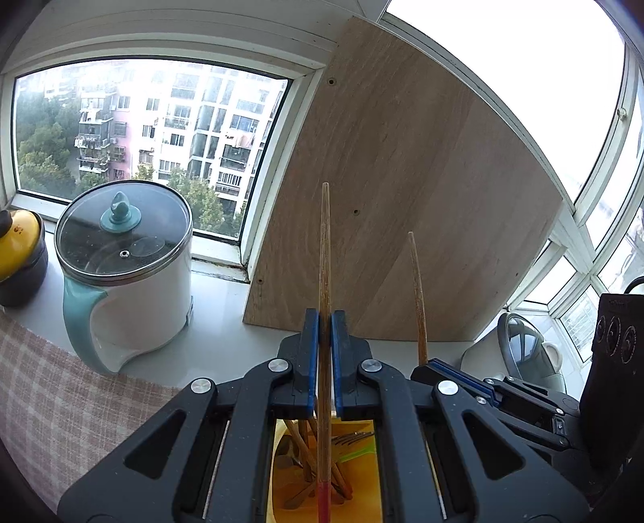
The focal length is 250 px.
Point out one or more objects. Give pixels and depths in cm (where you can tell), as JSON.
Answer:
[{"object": "wooden chopstick", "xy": [324, 250]}, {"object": "checked cloth", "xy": [48, 394]}, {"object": "yellow container", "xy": [364, 478]}, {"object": "yellow-lidded pot", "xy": [20, 245]}, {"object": "glass lid", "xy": [124, 257]}, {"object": "wooden board", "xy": [402, 200], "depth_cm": 27.9}]

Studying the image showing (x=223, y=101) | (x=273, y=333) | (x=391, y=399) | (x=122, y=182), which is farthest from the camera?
(x=273, y=333)

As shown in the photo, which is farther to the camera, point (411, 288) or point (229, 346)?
point (411, 288)

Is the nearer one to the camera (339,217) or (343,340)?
(343,340)

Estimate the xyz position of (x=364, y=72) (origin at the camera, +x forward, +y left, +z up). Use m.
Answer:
(0.194, -0.040, 0.179)

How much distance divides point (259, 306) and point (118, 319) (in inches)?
7.55

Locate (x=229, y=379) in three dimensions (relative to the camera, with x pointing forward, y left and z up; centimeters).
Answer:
(26.8, 11.8, -15.8)

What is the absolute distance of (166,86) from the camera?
232 millimetres

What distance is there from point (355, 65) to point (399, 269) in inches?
10.30

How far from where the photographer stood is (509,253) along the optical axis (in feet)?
1.22

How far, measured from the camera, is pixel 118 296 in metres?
0.16

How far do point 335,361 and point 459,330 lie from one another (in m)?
0.50

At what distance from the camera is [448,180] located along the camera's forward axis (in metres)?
0.27

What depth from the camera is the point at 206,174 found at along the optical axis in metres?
0.34

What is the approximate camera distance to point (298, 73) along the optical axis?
23.3cm

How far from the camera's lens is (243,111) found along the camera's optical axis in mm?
286

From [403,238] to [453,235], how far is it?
85 mm

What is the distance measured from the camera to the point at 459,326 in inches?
18.16
